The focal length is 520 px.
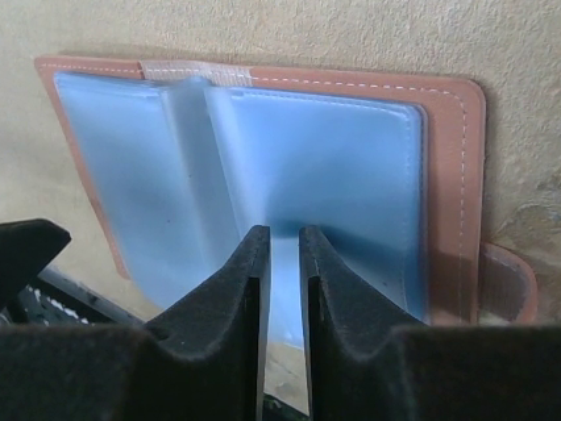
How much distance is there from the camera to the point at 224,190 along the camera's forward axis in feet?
0.524

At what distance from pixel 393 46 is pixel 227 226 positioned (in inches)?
3.22

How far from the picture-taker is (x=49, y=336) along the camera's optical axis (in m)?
0.035

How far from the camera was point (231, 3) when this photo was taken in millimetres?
128

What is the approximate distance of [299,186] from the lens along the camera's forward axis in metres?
0.140

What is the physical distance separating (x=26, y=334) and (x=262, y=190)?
117mm

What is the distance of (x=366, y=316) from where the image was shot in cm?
8.3

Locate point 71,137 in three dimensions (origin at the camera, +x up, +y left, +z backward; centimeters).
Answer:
(2.9, 8.3, -20.4)

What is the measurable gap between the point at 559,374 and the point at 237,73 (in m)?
0.117

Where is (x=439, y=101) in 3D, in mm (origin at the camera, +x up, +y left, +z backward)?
(23, -34, -109)

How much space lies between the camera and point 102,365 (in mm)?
34

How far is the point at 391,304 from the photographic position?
0.294 ft

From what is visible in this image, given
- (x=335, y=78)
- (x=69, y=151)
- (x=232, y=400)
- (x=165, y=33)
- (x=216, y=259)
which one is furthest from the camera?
(x=69, y=151)

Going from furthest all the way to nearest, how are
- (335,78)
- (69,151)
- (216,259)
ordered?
1. (69,151)
2. (216,259)
3. (335,78)

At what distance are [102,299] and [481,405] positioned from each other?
28.6 centimetres

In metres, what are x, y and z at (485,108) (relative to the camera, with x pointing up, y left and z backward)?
(0.021, -0.042, -0.104)

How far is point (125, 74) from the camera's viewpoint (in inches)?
6.40

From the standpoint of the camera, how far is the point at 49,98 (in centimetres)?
20.7

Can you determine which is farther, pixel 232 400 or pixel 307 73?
pixel 307 73

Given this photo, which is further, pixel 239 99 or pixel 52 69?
pixel 52 69

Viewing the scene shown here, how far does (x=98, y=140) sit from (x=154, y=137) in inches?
1.21

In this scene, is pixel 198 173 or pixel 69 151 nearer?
pixel 198 173

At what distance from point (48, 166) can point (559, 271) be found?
216 mm
